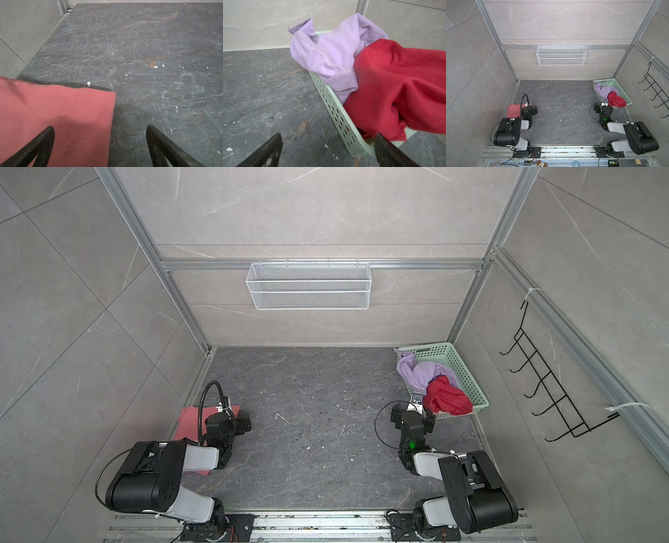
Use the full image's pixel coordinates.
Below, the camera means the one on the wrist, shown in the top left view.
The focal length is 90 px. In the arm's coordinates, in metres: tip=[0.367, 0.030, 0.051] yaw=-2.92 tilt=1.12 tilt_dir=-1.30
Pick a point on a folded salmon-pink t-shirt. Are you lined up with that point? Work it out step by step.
Folded salmon-pink t-shirt: pixel (32, 113)
Spot straight below the gripper: (101, 136)
Error right in the image ≈ -0.096 m
Error up in the image ≈ 0.029 m
Image right, in the arm's axes = (cos(yaw), sin(yaw)) = (cos(-2.92), sin(-2.92)) = (-0.976, -0.220)
Image up, in the arm's axes = (-sin(yaw), cos(yaw)) = (0.220, -0.976)
Move = error right × image right + error up × image up = -0.096 × (-0.976, -0.220) + 0.029 × (0.220, -0.976) = (0.100, -0.007) m
Target = tip + move = (0.367, 0.030) + (0.100, -0.007) = (0.467, 0.023) m
Length of the move = √(0.100² + (-0.007)²) = 0.100 m
Lined up (within 0.02 m)? 0.100 ≥ 0.02, so no
